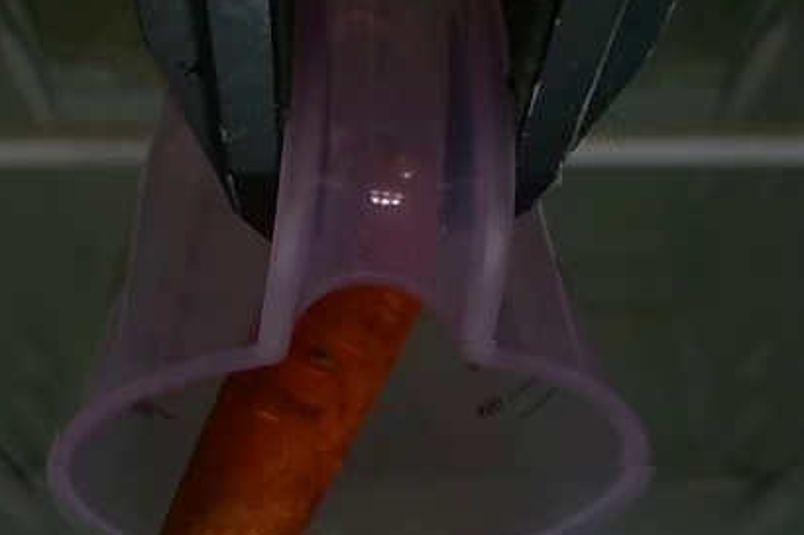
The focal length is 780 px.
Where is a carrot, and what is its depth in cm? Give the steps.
Location: (282, 425)
Edge pixels: (188, 470), (304, 532)
Size in the image = √((304 − 188)² + (532 − 470)²) = 132 px
True size ≈ 2.1 cm
Distance from the camera = focal length × true size / size in the image = 780 × 2.1 / 132 = 12.4 cm
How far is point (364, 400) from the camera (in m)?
0.12
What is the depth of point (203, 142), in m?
0.08
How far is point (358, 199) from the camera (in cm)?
8.2
